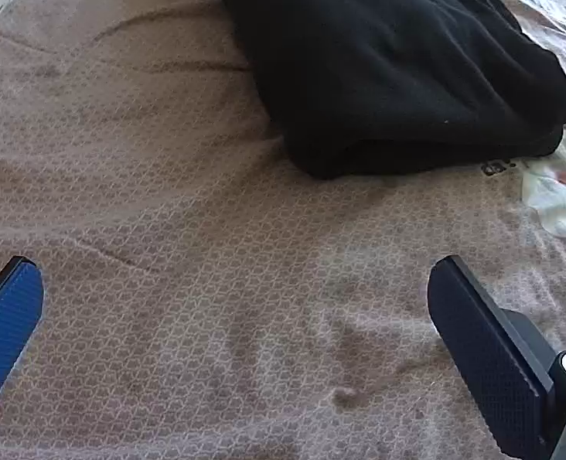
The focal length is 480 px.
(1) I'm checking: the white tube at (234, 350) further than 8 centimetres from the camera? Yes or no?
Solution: White tube not found
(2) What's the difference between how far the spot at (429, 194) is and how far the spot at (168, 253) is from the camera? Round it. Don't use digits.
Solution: Five centimetres
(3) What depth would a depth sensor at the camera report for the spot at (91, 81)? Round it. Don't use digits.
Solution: Twenty-three centimetres
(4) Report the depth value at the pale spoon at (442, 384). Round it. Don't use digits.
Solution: No pale spoon in view
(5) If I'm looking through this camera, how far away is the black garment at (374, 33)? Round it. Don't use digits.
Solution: Twenty-one centimetres
